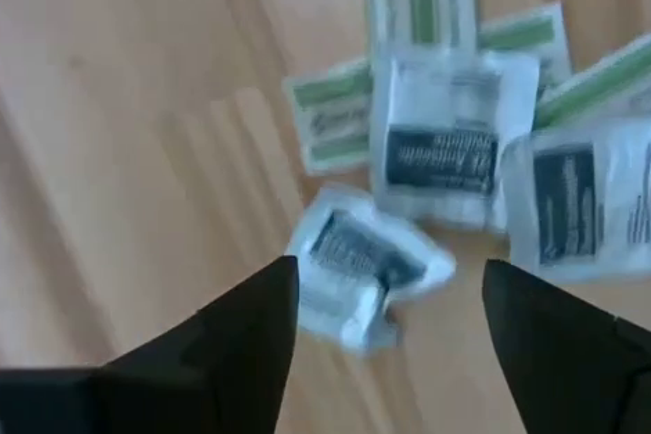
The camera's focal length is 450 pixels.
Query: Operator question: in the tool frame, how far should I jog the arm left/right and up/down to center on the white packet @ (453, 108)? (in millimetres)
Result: It's 20 mm right and 36 mm up.
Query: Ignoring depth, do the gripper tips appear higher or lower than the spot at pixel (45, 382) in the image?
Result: In the image, the gripper tips appear higher than the spot at pixel (45, 382).
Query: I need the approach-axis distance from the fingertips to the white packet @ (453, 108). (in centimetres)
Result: Close to 4.8 cm.
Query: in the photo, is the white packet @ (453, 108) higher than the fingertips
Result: Yes.
